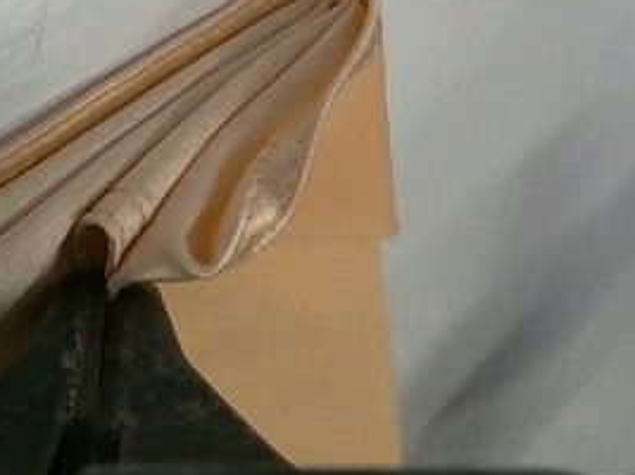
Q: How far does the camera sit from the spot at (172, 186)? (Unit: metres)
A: Roughly 0.143 metres.
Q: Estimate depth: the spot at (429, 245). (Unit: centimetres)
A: The depth is 23.7 centimetres.
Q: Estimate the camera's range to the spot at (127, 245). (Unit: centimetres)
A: 13.6 centimetres.
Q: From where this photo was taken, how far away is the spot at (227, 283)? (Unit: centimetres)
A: It's 16.8 centimetres away.
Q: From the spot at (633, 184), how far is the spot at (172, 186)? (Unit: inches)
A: Best guess: 8.8 inches.
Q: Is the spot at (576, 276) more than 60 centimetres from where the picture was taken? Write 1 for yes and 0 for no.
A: 0
